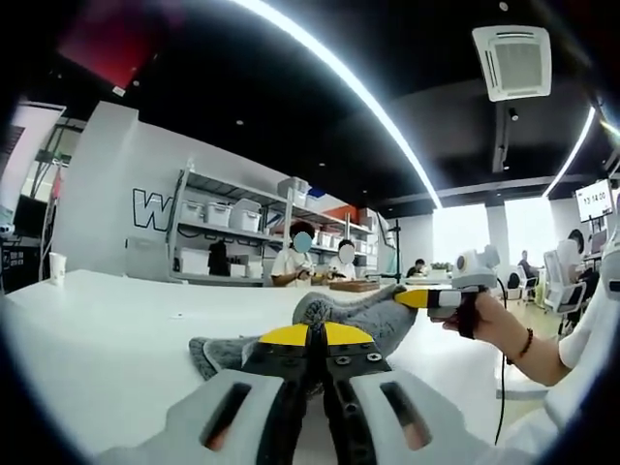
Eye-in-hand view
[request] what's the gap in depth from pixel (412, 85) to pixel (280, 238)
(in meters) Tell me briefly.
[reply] Just about 0.93 meters.
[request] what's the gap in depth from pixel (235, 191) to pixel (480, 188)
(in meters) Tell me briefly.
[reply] Just about 1.25 meters.
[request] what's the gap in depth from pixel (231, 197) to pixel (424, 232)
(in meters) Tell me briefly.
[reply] Just about 2.66 meters.
